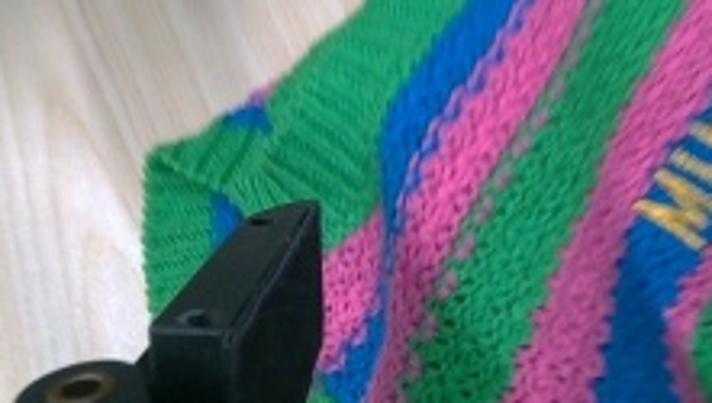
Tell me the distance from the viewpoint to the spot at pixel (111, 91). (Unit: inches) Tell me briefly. Around 7.6 in.
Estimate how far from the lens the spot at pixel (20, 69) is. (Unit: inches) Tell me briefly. 8.1 in.
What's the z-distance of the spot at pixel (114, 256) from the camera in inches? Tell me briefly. Estimated at 7.0 in.
